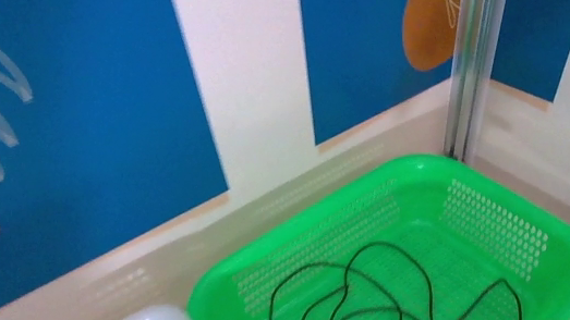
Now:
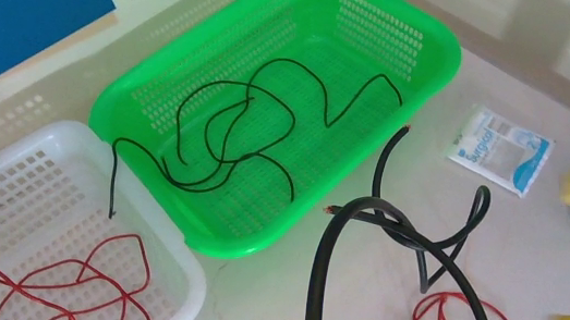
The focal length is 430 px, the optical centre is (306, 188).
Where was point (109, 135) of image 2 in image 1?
out of view
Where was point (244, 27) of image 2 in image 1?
[350, 211]
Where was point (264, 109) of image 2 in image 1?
[365, 297]
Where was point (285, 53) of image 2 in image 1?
[386, 236]
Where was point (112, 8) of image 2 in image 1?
[225, 189]
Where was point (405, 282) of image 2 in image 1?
out of view
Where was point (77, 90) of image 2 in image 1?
[177, 264]
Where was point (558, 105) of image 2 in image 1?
out of view
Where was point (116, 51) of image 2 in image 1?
[220, 227]
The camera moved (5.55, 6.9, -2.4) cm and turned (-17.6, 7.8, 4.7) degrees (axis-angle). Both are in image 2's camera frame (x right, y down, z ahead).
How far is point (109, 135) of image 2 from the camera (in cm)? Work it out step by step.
Match in image 1: out of view, so can't triangulate
Estimated depth ≈ 44.4 cm
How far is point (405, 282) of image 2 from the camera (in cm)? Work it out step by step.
Match in image 1: out of view, so can't triangulate
Estimated depth ≈ 44.2 cm
